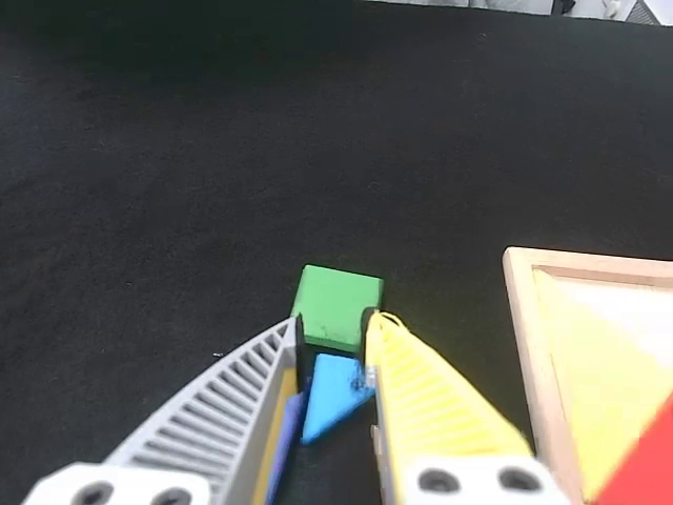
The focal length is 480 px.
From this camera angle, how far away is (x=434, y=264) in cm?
22.8

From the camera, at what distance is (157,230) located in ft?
0.753

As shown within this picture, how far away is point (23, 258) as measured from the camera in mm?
216

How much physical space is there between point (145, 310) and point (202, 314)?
24mm

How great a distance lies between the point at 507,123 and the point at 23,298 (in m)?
0.273

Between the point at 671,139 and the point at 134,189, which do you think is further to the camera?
the point at 671,139

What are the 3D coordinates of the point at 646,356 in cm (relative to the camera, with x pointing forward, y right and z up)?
(20.3, 13.6, -4.6)

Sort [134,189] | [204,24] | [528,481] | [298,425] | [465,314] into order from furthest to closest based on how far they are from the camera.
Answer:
1. [204,24]
2. [134,189]
3. [465,314]
4. [298,425]
5. [528,481]

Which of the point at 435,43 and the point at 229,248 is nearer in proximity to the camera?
the point at 229,248

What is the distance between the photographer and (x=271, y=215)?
0.240 m

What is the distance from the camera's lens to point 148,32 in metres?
0.331

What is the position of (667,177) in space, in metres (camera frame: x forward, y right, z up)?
(0.270, 0.192, 0.039)

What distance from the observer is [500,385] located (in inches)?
7.65

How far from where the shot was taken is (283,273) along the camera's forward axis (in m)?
0.220

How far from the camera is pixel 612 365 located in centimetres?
19.9

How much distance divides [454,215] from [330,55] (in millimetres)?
153

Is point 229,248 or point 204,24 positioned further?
point 204,24

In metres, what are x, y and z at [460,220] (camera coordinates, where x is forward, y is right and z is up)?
(0.245, 0.069, 0.014)

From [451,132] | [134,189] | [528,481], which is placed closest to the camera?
[528,481]

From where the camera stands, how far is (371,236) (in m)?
0.236

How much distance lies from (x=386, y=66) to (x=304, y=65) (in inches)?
2.16

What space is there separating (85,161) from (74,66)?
89mm

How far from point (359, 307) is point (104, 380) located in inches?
4.10
